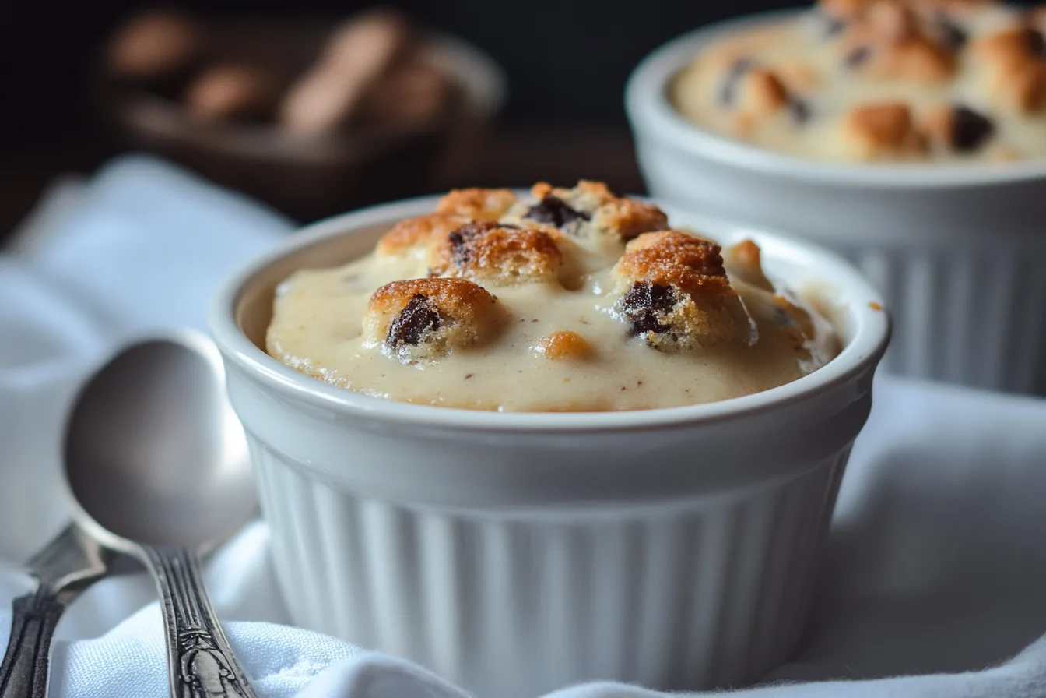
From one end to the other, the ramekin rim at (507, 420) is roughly 87 mm.
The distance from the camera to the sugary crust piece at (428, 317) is 247 mm.
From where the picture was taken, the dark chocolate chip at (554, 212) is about 275 mm away.
